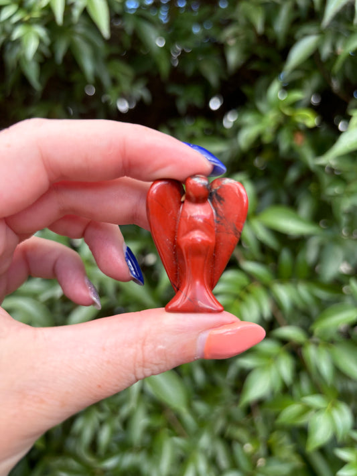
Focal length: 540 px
1. Planning a pinch grasp: is the carved stone figurine seen at 196,235 narrower than the 0.42 in finger gap? Write 1 for yes and 0 for no.
0
2. How much length does the carved stone figurine seen at 196,235 have?
I'd put the carved stone figurine seen at 196,235 at 1.6 in.
